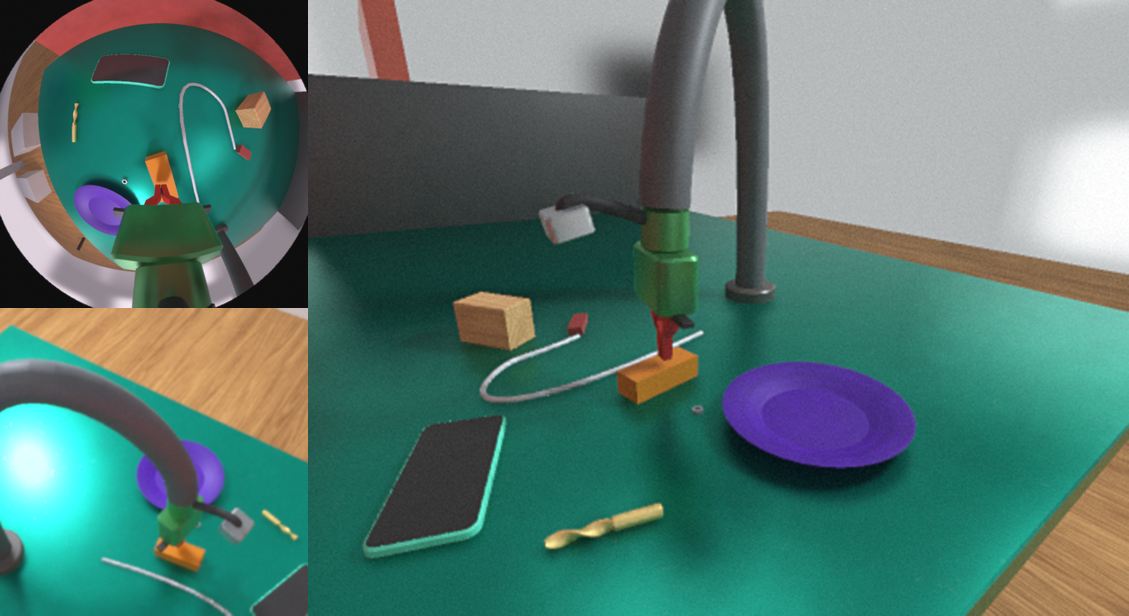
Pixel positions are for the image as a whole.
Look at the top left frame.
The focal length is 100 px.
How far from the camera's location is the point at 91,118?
164 millimetres

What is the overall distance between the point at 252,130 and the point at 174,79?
0.235 meters

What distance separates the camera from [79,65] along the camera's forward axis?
130mm

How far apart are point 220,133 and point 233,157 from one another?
0.232 ft

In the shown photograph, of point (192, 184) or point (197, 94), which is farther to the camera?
point (192, 184)

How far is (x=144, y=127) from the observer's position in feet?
0.565

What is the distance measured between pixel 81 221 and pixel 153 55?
0.501m

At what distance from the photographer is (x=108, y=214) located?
213 mm

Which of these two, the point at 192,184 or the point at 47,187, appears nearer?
the point at 192,184

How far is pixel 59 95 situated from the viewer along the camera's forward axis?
0.144m

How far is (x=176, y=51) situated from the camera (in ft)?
0.441

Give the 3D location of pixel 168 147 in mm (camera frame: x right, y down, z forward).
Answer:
(25, -11, 181)

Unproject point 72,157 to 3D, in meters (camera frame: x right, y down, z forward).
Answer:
(-0.184, 0.007, 0.181)

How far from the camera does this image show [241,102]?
15.9 cm

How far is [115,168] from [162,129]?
11.6cm

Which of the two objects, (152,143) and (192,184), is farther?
(192,184)

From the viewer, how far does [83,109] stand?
6.25 inches
